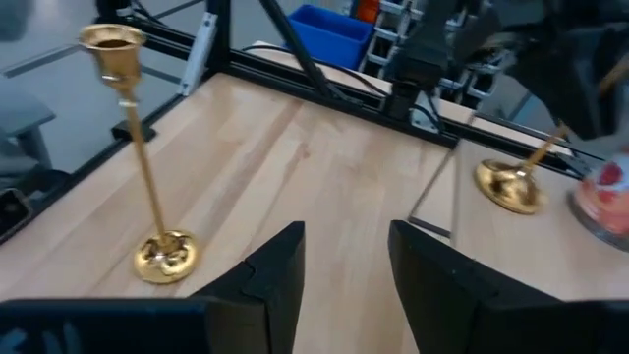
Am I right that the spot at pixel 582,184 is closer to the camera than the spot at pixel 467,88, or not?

yes

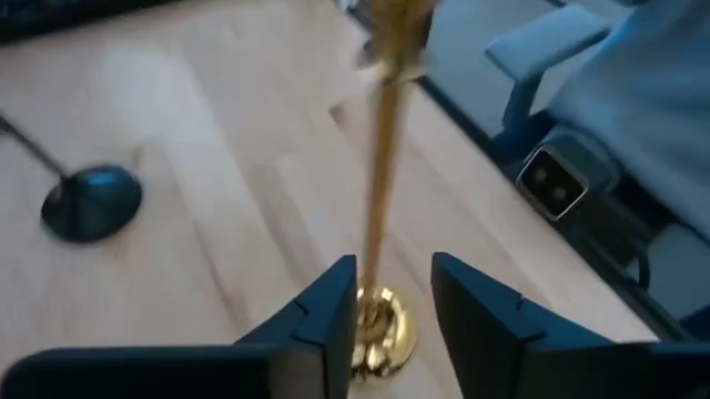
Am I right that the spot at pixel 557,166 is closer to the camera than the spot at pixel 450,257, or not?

no

